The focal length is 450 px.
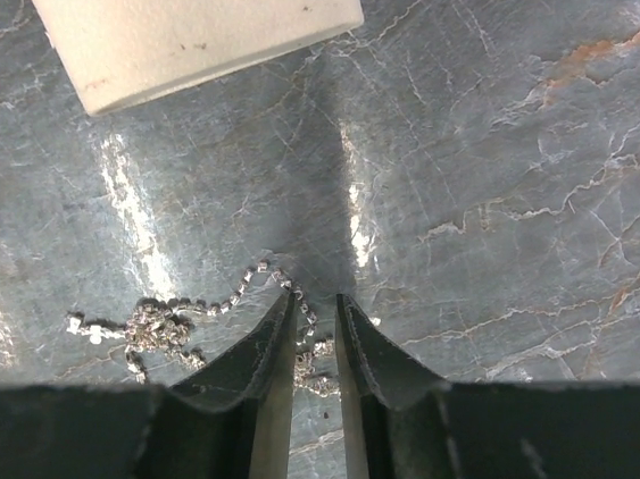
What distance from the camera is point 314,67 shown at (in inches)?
5.09

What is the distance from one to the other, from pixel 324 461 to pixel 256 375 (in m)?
0.114

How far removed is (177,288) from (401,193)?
0.080 m

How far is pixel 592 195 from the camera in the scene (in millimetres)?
149

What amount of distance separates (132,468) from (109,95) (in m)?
0.089

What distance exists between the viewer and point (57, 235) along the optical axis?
0.456 feet

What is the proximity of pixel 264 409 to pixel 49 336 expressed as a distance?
4.83 inches

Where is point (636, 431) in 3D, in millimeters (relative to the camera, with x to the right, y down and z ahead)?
(23, 14, 32)

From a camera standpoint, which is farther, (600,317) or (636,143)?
(600,317)

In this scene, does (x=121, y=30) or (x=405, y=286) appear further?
(x=405, y=286)

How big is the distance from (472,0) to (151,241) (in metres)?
0.121

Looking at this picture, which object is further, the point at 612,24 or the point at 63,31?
the point at 612,24

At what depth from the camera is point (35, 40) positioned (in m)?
0.121

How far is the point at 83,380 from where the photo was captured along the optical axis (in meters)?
0.156

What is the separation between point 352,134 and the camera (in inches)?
5.37

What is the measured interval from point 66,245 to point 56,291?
1.7cm

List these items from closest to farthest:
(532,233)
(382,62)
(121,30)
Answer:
(121,30) < (382,62) < (532,233)

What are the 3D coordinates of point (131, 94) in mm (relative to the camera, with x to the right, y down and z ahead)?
(-42, -32, 98)

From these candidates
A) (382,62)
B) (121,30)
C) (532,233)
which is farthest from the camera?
(532,233)

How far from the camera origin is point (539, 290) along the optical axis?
6.27 inches

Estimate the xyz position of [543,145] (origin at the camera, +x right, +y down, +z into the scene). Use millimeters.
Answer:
(72, -30, 142)

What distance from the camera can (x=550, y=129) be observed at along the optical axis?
14.1 centimetres

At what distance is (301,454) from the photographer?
0.575 ft
